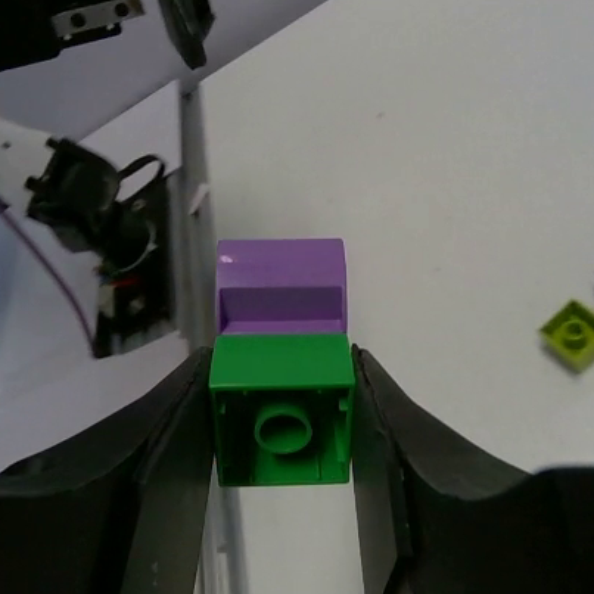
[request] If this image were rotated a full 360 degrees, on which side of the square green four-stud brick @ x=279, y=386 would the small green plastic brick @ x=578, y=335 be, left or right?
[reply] right
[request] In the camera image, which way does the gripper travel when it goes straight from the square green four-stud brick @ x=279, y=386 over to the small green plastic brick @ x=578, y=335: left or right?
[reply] right
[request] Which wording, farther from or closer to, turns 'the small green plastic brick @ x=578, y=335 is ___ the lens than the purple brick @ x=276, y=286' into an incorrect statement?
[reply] closer to
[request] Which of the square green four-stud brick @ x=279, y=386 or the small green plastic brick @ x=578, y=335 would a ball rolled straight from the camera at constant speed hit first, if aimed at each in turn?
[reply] the square green four-stud brick
